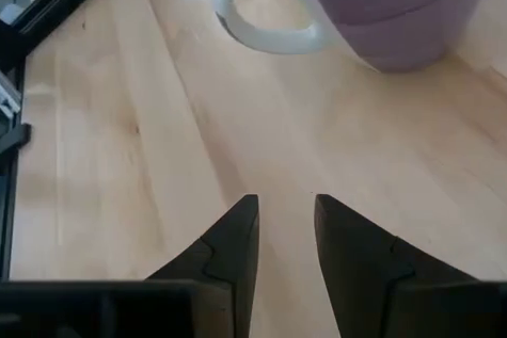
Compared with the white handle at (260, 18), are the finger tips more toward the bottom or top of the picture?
The finger tips are closer to the bottom edge than the white handle at (260, 18).
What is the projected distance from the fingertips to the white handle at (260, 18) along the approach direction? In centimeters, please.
About 17.1 centimeters, forward only.
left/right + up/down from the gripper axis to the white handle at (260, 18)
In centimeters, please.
It's 1.0 centimeters left and 5.6 centimeters up.
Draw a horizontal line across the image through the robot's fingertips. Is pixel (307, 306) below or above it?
Pixel (307, 306) appears below the robot's fingertips in the image.
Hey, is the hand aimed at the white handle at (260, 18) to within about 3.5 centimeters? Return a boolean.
False
